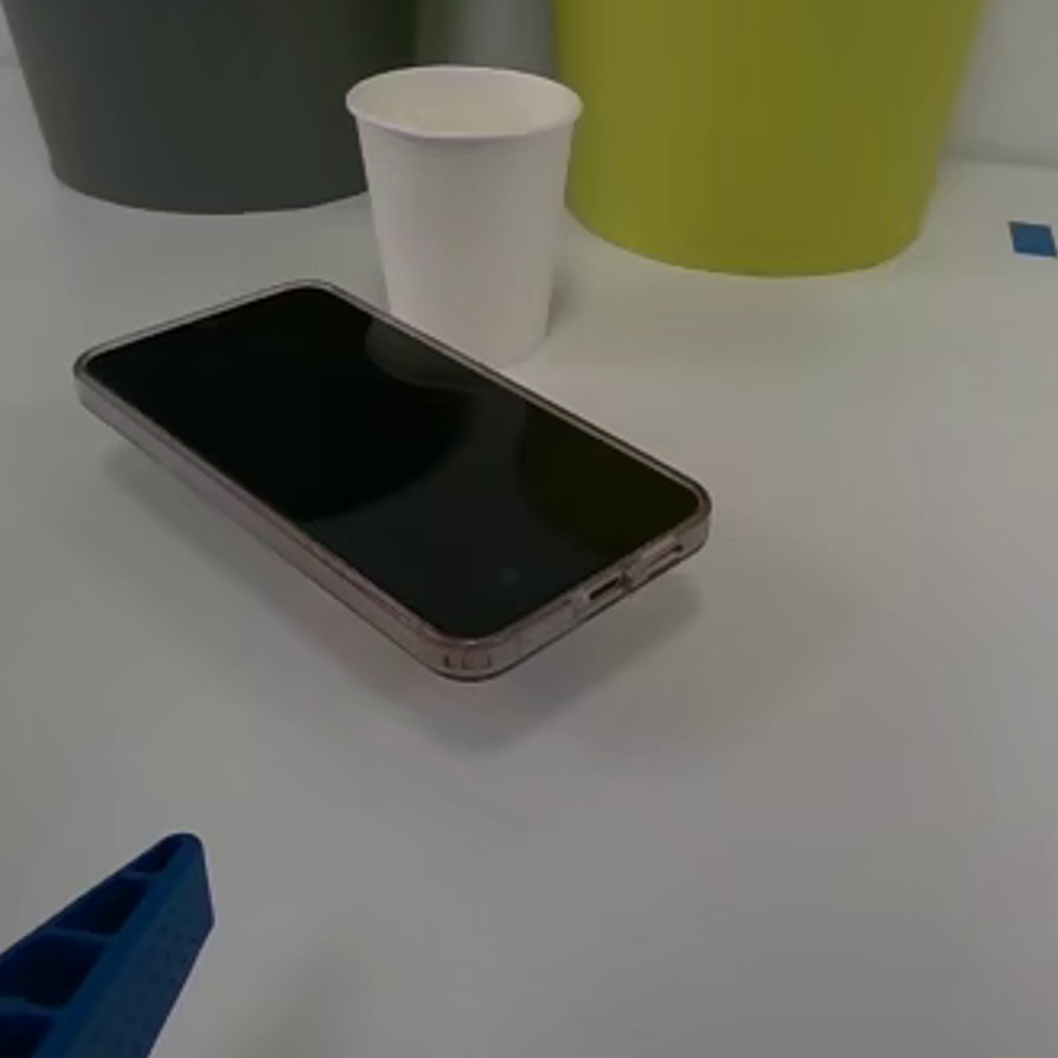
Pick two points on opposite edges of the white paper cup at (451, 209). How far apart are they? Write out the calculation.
Real size ~ 5.8 cm
Edges: (374, 198), (558, 226)
Size in pixels = sqrt((558 - 374)**2 + (226 - 198)**2) = 186 px
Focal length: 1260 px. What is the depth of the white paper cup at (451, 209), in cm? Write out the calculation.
Depth = focal length * real size / size in pixels = 1260 * 5.8 / 186 = 39.3 cm
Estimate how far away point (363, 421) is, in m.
0.312
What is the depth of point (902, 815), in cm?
26.5
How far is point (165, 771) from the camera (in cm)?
26.0
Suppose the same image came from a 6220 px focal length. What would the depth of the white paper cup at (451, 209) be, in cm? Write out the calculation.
Depth = focal length * real size / size in pixels = 6220 * 5.8 / 186 = 194.0 cm
